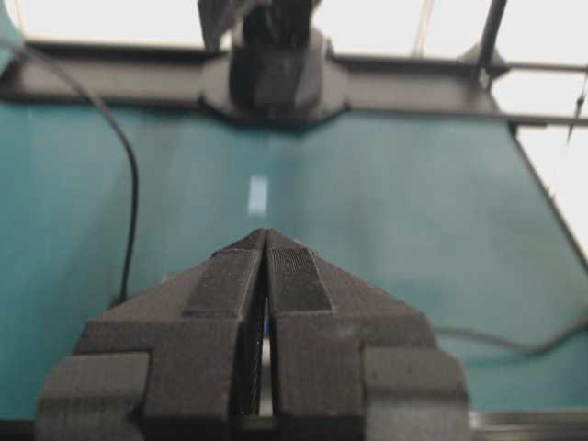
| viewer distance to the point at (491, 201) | 25.2 inches |
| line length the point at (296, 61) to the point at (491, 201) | 10.4 inches |
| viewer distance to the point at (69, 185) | 24.8 inches |
